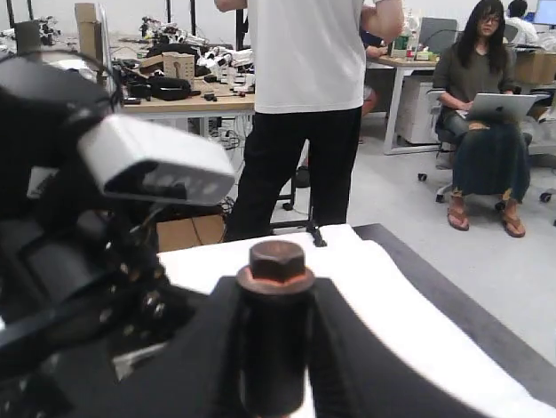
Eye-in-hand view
Prompt: What depth does the camera see the surface at (51, 229) at (meters)?
Response: The surface at (51, 229) sits about 0.206 m away.

Prompt: Along the viewing direction, how far away is the surface at (393, 71) (meters)?
Response: 3.583 m, roughly.

Prompt: For the surface at (432, 52) and the surface at (507, 340), which is farther from the camera?
Response: That's the surface at (432, 52).

Prompt: Measure the surface at (18, 261) to the surface at (51, 229), straight line. Use meters.
Response: Straight line: 0.019 m.

